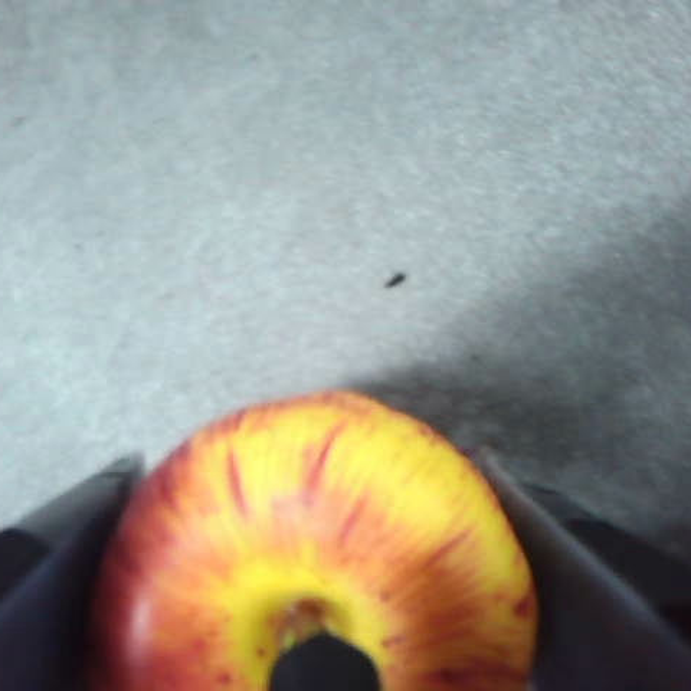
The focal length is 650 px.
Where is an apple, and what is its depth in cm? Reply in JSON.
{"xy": [317, 514], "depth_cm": 8.3}
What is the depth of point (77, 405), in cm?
15.0
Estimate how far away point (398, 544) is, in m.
0.083
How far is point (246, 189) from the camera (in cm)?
14.9
